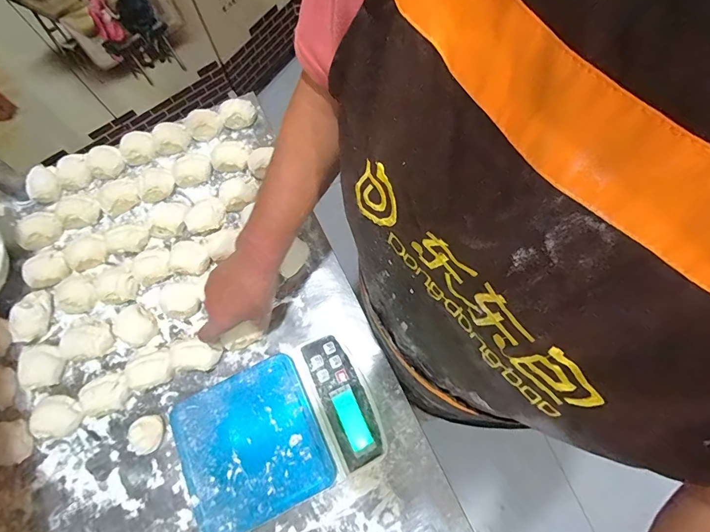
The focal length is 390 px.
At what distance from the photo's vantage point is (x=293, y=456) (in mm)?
430

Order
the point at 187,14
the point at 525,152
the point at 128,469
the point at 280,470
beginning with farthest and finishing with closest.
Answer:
1. the point at 187,14
2. the point at 128,469
3. the point at 280,470
4. the point at 525,152

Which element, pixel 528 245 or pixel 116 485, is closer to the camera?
pixel 528 245

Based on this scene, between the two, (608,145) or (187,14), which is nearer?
(608,145)

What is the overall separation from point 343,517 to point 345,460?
2.71 inches

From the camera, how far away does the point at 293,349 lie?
51.7cm

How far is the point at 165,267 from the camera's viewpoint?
53.1cm

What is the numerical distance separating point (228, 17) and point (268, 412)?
4.195 ft

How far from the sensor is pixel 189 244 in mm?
544

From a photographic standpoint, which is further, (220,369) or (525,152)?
(220,369)

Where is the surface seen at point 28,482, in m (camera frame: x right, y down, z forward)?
(-0.369, 0.242, 0.460)

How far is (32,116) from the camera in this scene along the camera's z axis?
38.55 inches

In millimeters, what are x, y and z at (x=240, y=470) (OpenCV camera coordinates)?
(-120, 214, 426)

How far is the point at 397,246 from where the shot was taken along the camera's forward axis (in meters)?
0.27

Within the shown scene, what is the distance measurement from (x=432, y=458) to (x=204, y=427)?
258 millimetres

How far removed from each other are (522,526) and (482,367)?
3.524ft

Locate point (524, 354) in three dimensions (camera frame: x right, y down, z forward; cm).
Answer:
(9.2, 4.7, 21.4)

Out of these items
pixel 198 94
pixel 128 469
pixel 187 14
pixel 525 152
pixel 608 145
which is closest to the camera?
pixel 608 145

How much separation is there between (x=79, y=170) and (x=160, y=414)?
37.7cm

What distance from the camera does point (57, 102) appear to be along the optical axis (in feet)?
3.29

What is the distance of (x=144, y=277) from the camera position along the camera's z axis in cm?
51.9

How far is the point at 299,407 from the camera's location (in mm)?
448

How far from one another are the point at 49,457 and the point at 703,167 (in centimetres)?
63.3
